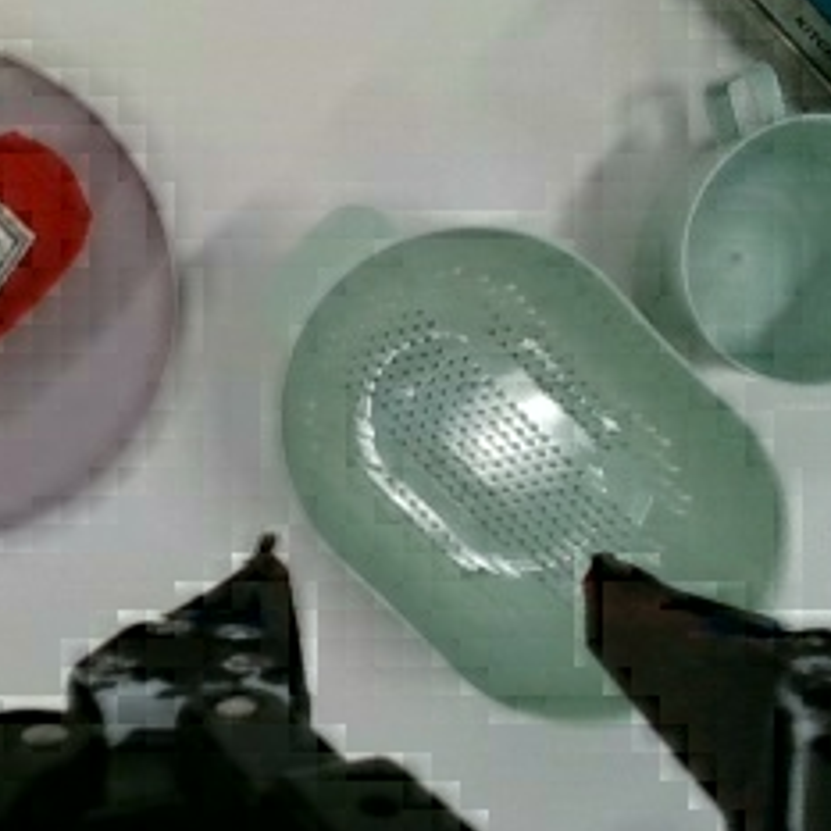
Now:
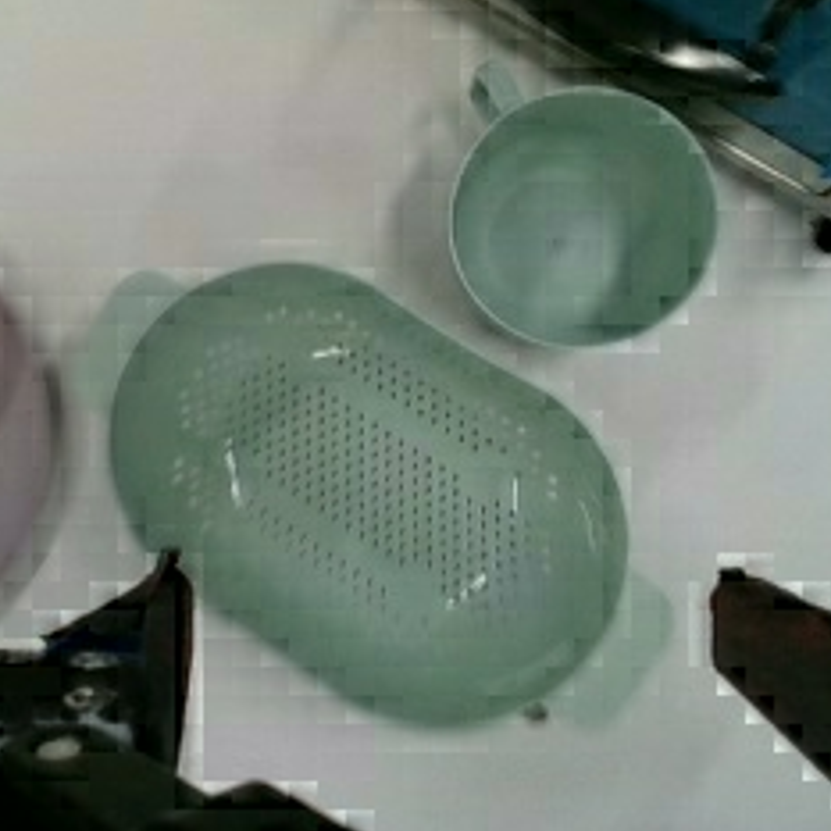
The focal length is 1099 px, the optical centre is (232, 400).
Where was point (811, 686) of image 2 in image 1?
on the gripper
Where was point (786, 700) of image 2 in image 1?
on the gripper
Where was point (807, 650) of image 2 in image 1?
on the gripper
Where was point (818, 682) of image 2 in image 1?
on the gripper
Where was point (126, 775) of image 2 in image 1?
on the gripper
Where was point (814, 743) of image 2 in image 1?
on the gripper
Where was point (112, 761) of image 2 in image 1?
on the gripper
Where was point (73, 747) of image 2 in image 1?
on the gripper
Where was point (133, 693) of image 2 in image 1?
on the gripper
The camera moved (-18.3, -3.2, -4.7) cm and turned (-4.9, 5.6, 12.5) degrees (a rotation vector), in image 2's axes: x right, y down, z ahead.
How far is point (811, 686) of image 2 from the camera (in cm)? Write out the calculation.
In image 1: it moves with the camera, so can't triangulate
Estimated depth ≈ 14.5 cm
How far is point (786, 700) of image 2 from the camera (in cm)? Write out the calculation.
In image 1: it moves with the camera, so can't triangulate
Estimated depth ≈ 15.3 cm
